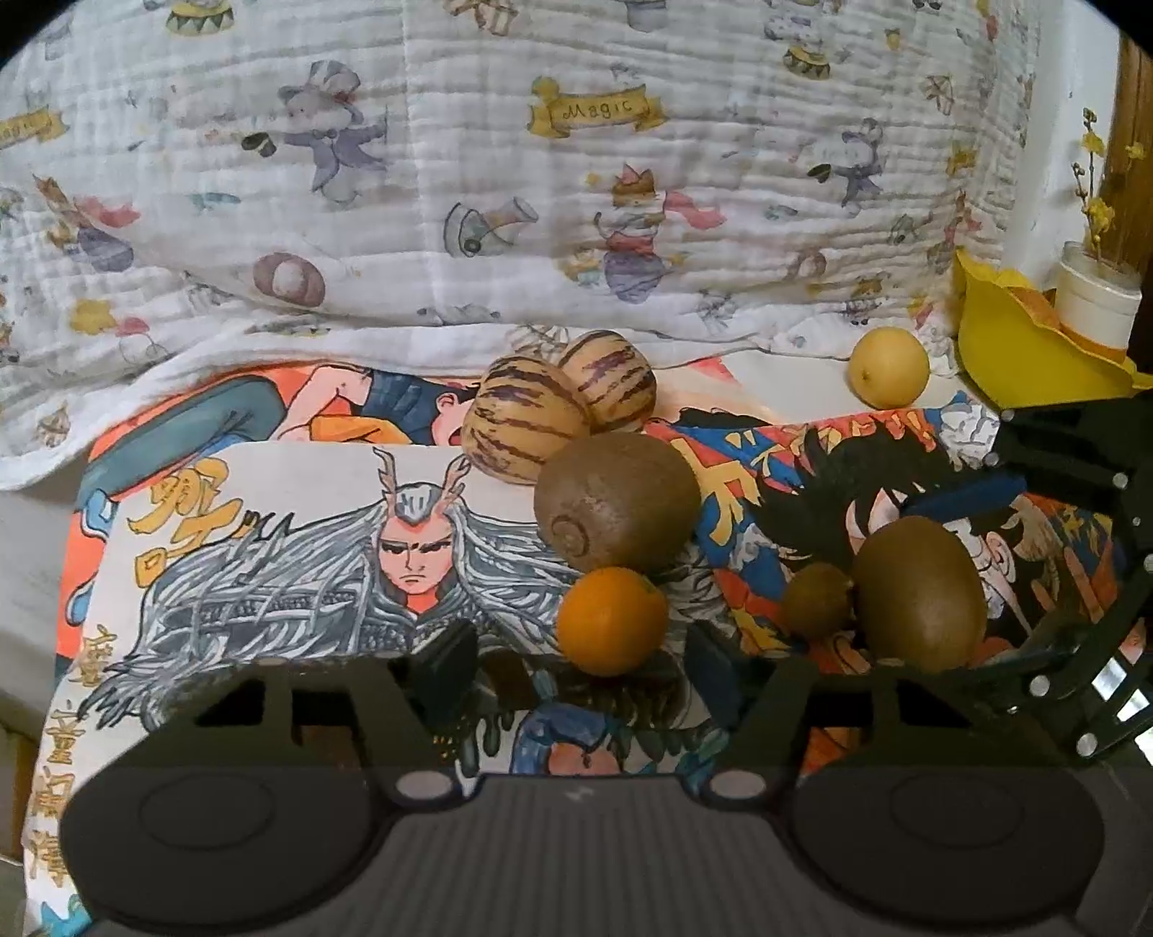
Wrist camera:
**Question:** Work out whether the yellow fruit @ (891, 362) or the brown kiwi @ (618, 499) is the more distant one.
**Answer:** The yellow fruit

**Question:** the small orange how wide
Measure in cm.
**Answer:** About 3.3 cm

